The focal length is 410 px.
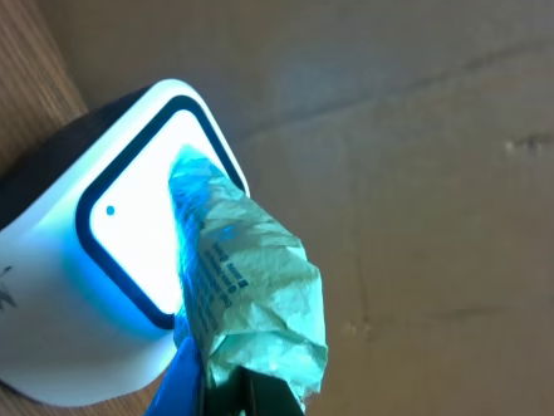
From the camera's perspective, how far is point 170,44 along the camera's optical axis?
22.8 centimetres

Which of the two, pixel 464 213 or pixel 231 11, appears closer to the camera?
pixel 231 11

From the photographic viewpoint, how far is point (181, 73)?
23.3 centimetres

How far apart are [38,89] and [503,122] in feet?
0.797

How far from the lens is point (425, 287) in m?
0.259

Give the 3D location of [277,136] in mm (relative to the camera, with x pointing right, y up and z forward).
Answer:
(0, 41, 238)

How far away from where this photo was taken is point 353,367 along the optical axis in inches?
11.66

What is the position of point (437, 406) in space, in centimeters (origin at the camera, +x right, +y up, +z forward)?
(11.2, -14.0, 29.6)

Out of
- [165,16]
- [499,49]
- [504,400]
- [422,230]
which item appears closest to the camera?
[499,49]

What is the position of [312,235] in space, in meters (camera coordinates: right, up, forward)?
(0.021, -0.017, 0.259)

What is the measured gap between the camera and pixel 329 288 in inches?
10.70

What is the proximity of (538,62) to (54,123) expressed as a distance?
245 millimetres

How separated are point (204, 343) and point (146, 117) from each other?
3.91 inches

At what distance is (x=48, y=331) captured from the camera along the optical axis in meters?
0.133

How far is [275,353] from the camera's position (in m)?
0.083

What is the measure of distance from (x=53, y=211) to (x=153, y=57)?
0.143m

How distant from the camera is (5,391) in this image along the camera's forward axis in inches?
6.02

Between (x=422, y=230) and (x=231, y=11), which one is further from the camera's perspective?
(x=422, y=230)

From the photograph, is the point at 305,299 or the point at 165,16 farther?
the point at 165,16

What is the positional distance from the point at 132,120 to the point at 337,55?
11.8cm

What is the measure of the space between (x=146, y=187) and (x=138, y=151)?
14mm

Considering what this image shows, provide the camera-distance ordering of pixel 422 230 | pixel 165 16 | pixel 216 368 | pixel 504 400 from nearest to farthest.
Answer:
pixel 216 368, pixel 165 16, pixel 422 230, pixel 504 400

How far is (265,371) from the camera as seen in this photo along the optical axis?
77mm
